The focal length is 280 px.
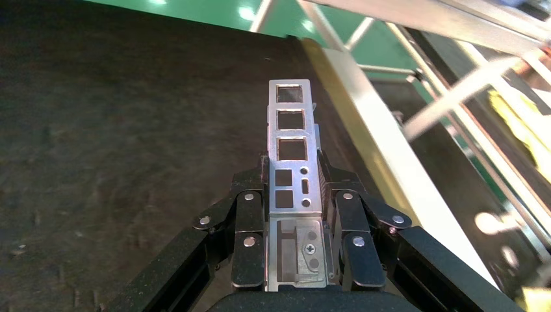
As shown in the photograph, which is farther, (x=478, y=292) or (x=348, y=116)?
(x=348, y=116)

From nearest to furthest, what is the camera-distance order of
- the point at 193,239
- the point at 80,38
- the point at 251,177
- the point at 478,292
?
the point at 478,292
the point at 193,239
the point at 251,177
the point at 80,38

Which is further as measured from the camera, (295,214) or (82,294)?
(82,294)

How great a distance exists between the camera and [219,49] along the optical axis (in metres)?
0.370

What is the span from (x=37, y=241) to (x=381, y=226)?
222mm

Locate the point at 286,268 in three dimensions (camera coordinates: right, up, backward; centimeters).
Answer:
(0.5, -4.9, -12.8)

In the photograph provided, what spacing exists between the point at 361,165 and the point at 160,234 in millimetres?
263

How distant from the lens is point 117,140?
0.251 m

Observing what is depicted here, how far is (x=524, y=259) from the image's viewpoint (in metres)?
1.131

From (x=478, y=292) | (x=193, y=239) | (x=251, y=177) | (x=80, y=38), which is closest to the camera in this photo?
(x=478, y=292)

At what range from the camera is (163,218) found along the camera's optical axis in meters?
0.241

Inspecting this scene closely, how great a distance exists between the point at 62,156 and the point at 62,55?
10.9 centimetres

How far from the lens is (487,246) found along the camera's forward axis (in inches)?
43.54

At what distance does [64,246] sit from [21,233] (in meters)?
0.027

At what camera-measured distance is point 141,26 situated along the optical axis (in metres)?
0.329

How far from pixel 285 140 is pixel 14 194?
0.195m

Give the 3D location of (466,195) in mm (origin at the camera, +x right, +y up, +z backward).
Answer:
(810, -152, -1191)

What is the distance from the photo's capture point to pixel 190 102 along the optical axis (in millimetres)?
309

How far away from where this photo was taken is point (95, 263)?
20.2cm

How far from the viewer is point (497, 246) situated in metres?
1.121

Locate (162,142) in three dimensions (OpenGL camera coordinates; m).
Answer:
(-0.109, 0.017, -0.272)

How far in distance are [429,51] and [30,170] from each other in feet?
4.317

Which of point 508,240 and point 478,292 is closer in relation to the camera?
point 478,292
